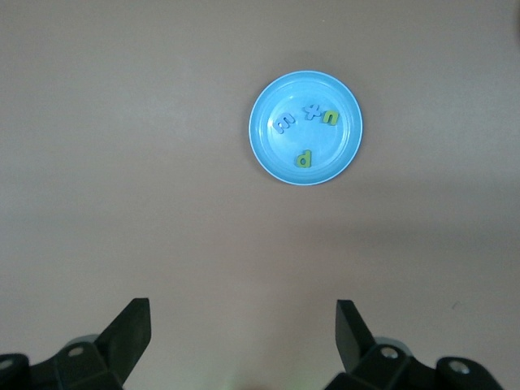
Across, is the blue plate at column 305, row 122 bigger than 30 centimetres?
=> No.
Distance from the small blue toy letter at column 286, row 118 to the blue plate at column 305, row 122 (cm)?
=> About 3.6 centimetres.
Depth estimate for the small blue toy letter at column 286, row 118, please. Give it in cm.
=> About 56.8 centimetres.
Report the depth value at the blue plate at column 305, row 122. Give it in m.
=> About 0.570 metres.
